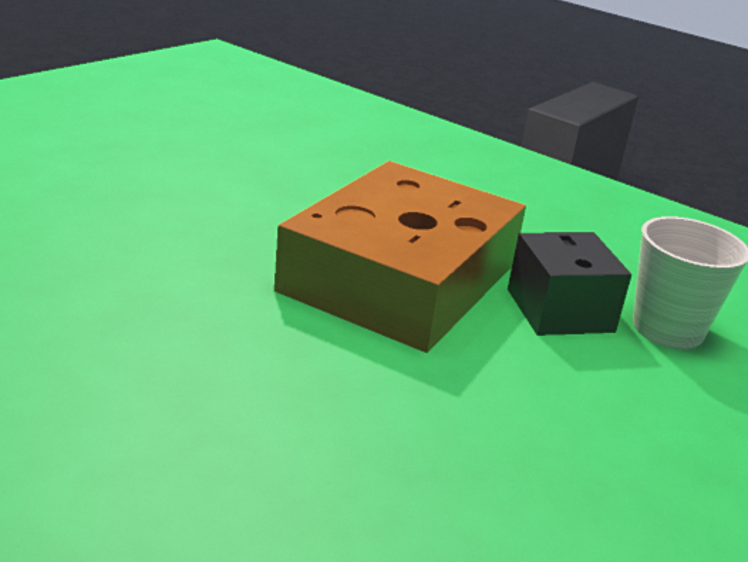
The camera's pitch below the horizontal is 30°.
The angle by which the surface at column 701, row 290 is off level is 81°.
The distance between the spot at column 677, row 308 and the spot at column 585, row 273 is 0.074 metres.
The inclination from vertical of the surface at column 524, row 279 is 0°.
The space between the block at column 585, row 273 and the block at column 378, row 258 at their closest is 0.011 metres.
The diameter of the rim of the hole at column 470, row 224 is 0.026 metres.
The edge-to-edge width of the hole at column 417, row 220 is 0.031 metres.
